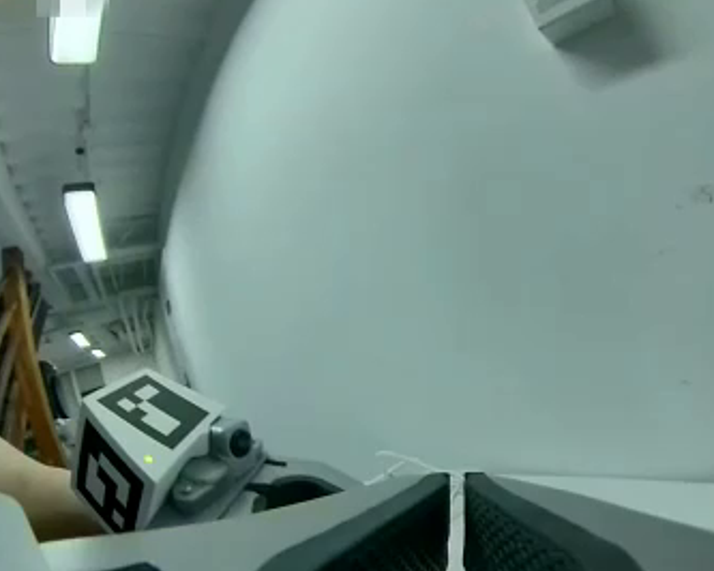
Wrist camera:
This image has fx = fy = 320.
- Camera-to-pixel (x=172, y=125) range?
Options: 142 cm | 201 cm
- 201 cm
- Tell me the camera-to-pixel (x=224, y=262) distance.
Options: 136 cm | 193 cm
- 136 cm
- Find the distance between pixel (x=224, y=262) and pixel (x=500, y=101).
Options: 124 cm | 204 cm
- 124 cm
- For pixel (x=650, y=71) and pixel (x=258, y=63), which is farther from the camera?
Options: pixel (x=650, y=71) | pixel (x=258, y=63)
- pixel (x=258, y=63)
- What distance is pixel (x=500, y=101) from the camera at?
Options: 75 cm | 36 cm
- 36 cm
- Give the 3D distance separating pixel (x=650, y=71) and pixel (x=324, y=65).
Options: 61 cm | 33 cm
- 61 cm
